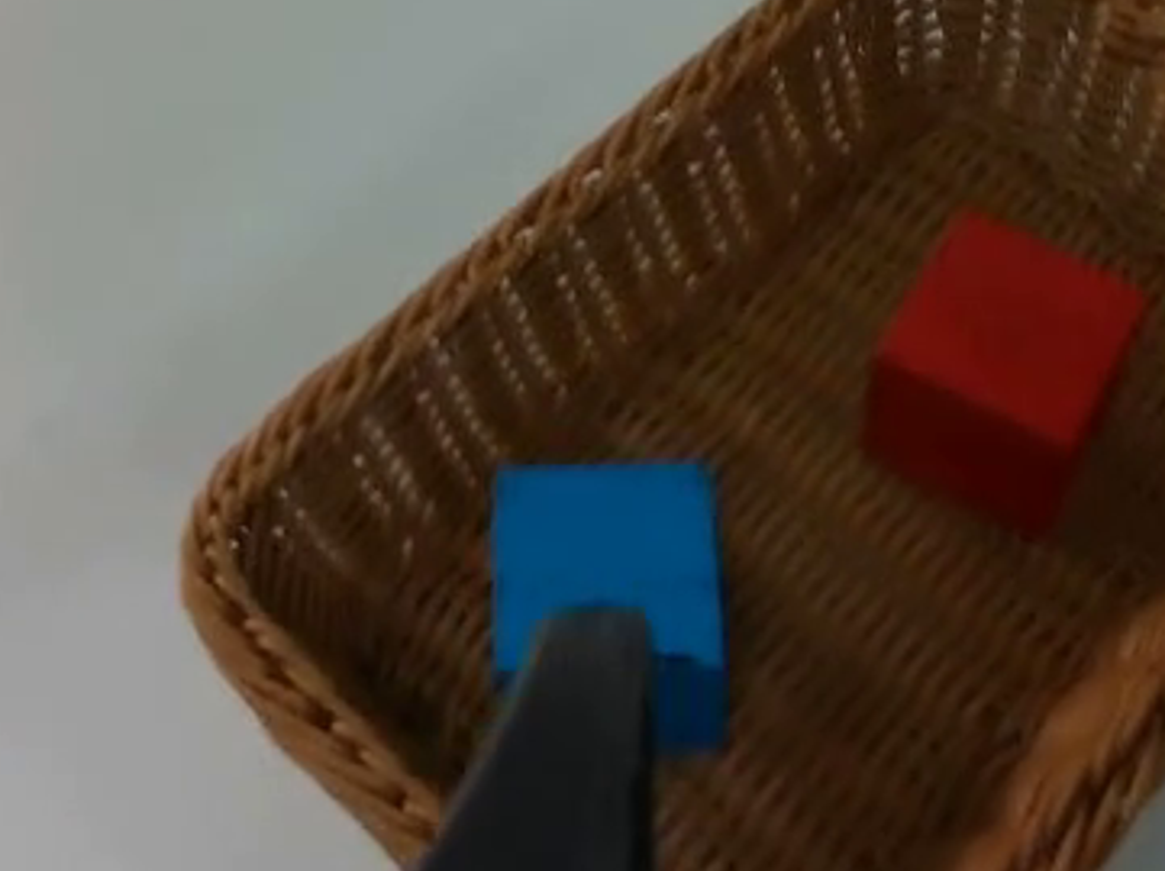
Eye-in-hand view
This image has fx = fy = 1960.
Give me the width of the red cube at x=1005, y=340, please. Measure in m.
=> about 0.051 metres
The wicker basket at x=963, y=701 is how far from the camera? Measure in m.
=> about 0.468 metres
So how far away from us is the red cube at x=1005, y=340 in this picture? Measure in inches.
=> about 18.2 inches
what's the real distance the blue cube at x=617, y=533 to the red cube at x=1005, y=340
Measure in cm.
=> about 10.4 centimetres
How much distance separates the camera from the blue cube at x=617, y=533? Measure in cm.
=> about 43.8 centimetres
